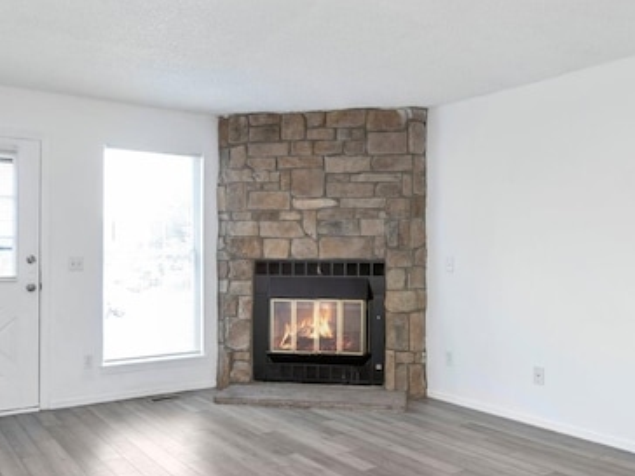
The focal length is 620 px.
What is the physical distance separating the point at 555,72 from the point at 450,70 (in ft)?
2.29

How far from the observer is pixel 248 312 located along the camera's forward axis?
17.4ft

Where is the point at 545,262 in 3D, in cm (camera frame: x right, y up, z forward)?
(158, -17, 432)

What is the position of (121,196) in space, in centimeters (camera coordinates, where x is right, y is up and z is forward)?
(-161, 34, 503)

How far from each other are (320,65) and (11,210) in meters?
2.51

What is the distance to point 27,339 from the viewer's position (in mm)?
4557

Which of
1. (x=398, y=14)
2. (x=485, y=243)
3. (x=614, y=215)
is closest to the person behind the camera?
(x=398, y=14)

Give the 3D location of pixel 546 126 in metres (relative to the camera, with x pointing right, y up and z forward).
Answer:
(1.59, 0.77, 4.31)

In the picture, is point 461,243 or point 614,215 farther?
point 461,243

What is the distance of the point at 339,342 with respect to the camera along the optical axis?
523 cm

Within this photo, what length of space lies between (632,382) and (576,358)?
385 mm

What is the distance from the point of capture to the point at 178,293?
532cm

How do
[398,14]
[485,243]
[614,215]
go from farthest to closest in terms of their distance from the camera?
[485,243] → [614,215] → [398,14]

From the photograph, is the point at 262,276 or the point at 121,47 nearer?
the point at 121,47

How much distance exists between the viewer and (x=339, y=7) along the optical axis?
9.88 feet

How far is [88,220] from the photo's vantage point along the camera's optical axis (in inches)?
190

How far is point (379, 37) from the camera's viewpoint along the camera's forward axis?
11.3ft

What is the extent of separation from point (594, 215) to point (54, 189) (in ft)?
12.6

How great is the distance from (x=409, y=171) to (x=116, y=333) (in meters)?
2.75

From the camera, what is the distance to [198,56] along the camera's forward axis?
12.3ft

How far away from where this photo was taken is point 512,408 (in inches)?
177

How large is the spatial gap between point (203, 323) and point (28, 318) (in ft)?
4.63
